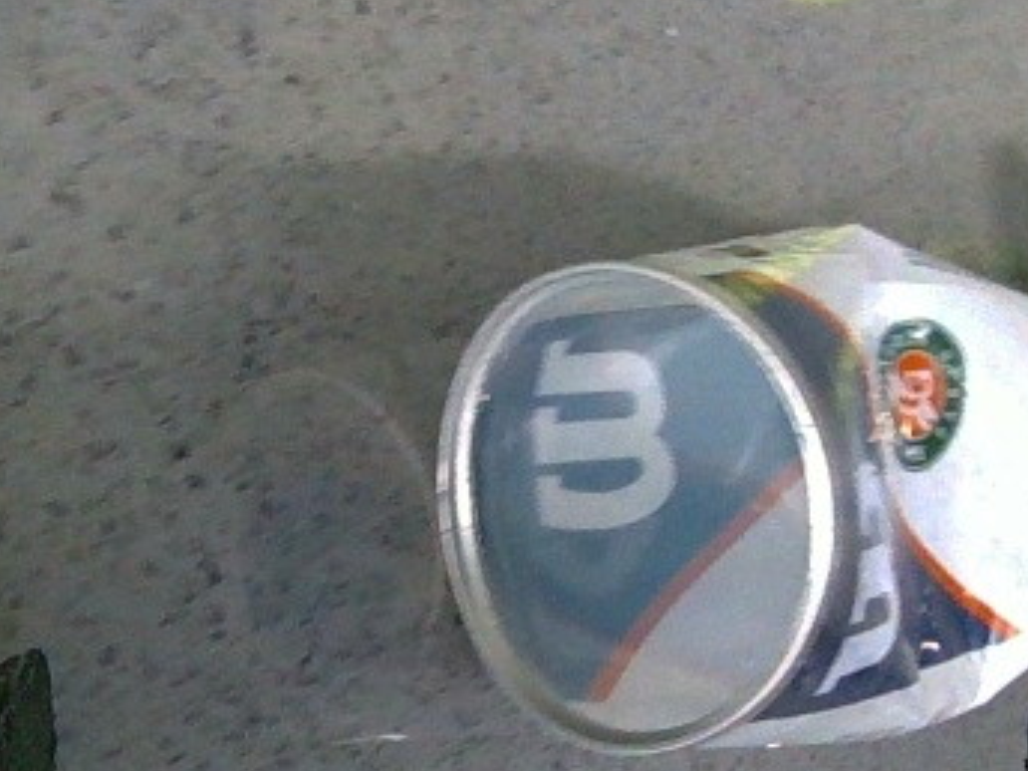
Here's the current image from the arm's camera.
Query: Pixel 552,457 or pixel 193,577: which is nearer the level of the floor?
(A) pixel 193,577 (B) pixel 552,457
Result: A
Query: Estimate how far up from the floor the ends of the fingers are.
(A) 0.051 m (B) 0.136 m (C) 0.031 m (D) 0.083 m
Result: D
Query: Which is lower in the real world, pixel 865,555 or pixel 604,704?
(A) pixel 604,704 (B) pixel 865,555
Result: A
